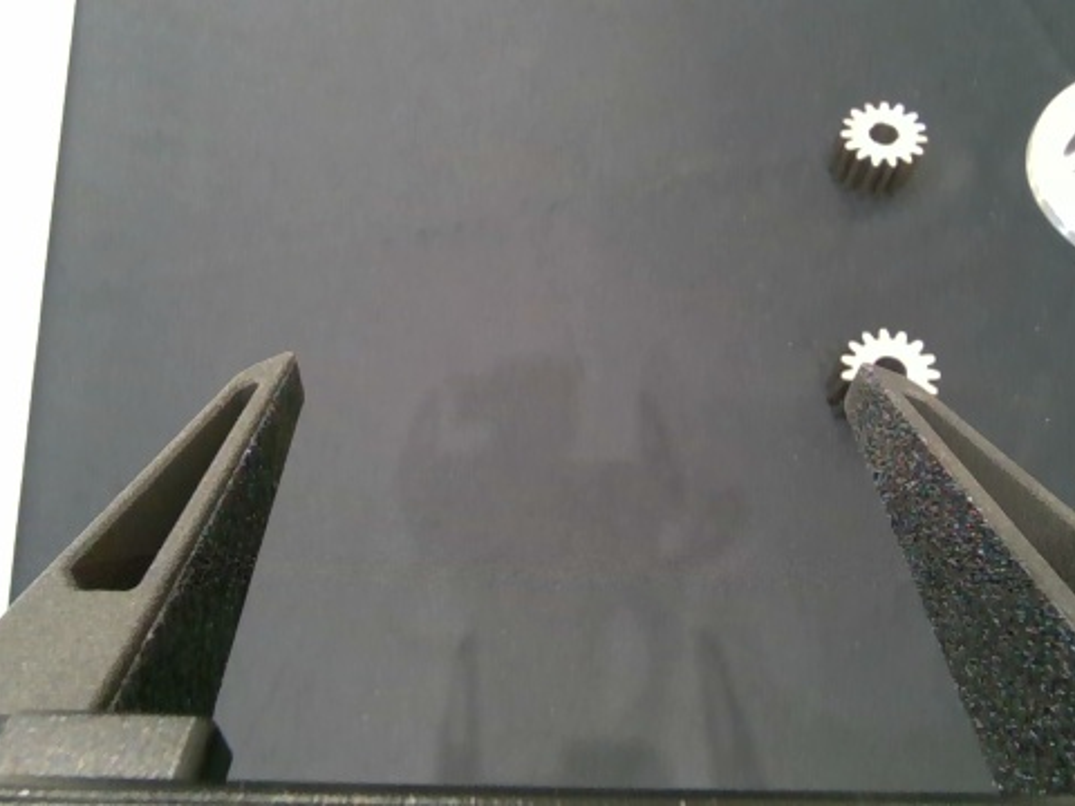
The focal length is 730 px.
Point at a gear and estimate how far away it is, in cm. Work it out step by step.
Position in the image: (881, 137)
Edges: (862, 189), (895, 106)
Size in pixels = sqrt((895 - 862)**2 + (189 - 106)**2) = 89 px
Real size ~ 4.5 cm
Distance = focal length * real size / size in pixels = 730 * 4.5 / 89 = 36.9 cm
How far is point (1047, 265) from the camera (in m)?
0.362
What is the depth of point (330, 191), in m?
0.422
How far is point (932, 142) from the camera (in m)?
0.397
